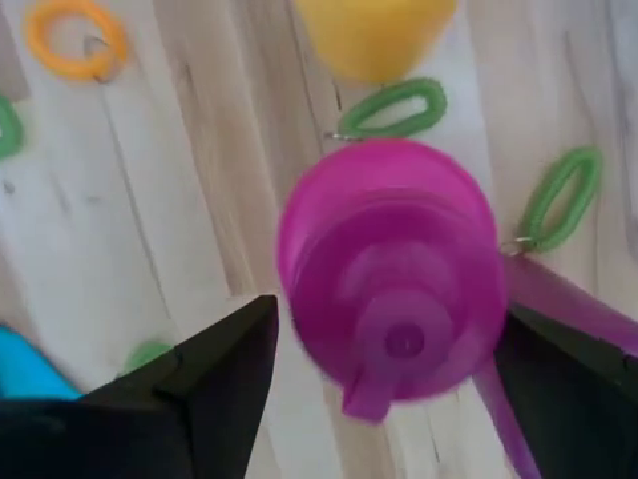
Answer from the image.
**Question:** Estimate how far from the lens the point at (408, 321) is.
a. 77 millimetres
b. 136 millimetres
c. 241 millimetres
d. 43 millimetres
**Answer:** a. 77 millimetres

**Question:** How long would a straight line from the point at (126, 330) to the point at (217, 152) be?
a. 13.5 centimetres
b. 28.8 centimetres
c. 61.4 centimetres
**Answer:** a. 13.5 centimetres

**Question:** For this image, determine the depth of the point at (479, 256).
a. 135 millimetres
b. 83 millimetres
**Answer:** b. 83 millimetres

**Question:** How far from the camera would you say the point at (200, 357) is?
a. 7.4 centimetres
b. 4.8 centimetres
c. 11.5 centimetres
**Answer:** a. 7.4 centimetres

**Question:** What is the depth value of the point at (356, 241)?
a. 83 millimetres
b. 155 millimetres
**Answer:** a. 83 millimetres

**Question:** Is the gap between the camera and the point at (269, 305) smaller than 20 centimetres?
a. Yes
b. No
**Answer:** a. Yes

